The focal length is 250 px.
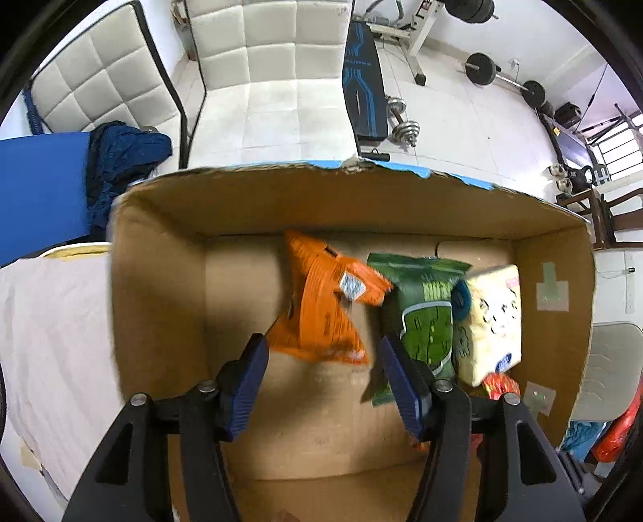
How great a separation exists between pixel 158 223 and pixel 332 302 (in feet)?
0.35

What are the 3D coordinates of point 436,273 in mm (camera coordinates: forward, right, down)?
(159, 79, 1)

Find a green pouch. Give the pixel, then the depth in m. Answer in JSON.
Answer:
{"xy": [426, 313], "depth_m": 0.154}

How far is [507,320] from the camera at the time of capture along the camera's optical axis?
15.5 cm

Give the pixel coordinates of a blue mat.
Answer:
(40, 193)

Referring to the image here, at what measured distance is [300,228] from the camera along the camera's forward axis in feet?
0.57

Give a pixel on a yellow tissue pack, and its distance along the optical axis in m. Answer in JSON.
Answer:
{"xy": [490, 317], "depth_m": 0.154}

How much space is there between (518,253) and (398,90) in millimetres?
1300

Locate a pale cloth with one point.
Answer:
(52,329)

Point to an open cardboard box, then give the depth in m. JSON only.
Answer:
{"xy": [161, 305], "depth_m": 0.115}

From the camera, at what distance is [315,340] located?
14.4 centimetres

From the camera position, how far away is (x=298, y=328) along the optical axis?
14.9cm

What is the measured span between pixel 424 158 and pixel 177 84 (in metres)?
1.40

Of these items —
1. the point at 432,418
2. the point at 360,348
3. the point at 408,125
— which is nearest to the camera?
the point at 432,418

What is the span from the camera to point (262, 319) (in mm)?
183

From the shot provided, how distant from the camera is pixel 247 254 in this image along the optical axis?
184mm

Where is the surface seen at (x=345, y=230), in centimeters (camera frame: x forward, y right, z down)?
(18.3, 1.7, -3.2)

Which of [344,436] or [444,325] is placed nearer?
[444,325]

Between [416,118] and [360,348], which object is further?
[416,118]

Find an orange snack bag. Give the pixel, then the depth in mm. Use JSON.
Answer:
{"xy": [326, 309], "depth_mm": 136}

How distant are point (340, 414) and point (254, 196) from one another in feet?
0.60

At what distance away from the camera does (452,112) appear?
107.6 centimetres

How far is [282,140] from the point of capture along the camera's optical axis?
20.28 inches
